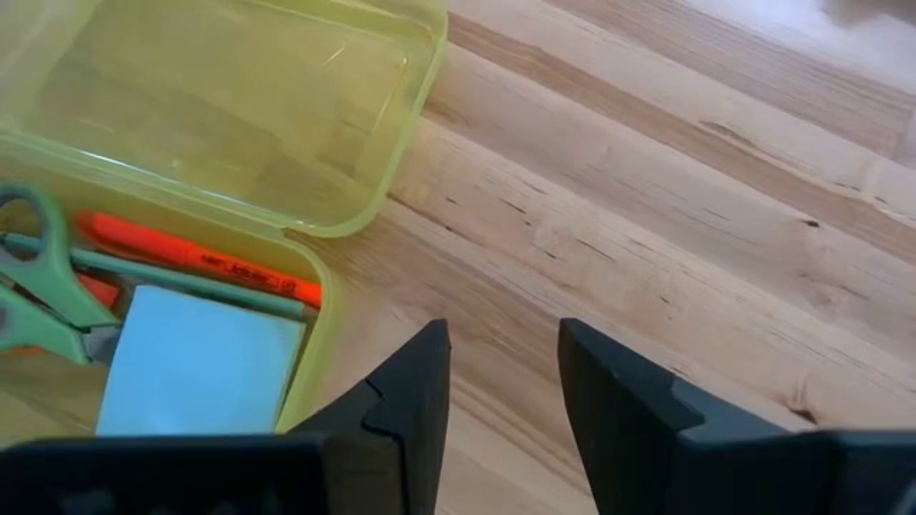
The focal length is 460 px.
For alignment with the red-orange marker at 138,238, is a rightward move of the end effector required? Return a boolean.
false
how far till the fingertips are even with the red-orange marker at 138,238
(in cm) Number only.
12.4
